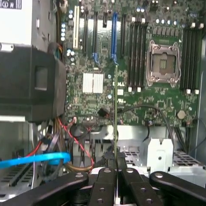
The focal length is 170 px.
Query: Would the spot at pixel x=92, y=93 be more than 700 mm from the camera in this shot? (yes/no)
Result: No.
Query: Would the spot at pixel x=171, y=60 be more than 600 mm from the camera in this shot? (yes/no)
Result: No.
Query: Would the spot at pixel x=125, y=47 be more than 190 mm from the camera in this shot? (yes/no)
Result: Yes.
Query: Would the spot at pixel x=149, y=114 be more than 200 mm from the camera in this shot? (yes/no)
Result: Yes.
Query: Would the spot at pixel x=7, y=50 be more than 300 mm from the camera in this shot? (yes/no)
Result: No.
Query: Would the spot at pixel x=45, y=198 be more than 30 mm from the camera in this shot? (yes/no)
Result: Yes.
